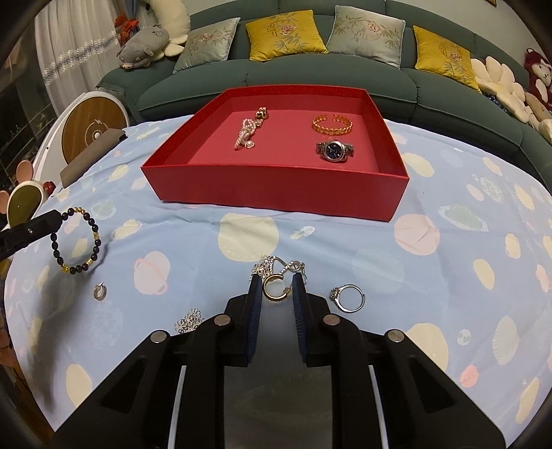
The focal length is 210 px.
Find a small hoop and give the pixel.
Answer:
(100,290)

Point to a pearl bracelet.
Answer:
(246,134)

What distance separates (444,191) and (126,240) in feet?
1.17

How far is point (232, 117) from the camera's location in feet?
1.09

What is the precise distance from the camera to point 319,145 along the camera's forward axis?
23.3cm

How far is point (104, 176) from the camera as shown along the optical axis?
11.19 inches

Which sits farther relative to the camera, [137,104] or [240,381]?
[137,104]

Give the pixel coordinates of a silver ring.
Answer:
(348, 297)

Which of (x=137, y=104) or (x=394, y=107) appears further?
(x=137, y=104)

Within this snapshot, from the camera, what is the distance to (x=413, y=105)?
0.61 meters

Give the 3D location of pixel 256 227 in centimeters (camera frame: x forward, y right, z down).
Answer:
(17.3, -1.6, 0.2)

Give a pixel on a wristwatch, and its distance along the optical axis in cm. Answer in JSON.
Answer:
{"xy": [335, 151], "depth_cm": 21.8}

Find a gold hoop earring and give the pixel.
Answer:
(274, 289)

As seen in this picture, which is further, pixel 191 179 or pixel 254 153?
pixel 254 153

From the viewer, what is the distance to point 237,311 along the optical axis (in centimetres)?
8.5

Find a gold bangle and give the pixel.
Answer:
[333,124]

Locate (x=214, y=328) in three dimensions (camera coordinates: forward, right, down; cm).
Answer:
(7.1, -2.3, 3.9)

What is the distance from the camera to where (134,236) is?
18.7cm

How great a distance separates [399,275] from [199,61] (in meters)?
1.41

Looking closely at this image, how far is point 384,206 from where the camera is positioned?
153 mm

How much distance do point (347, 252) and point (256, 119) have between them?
257 mm

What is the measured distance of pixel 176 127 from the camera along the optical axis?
1.136 feet

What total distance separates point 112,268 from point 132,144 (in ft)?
0.99
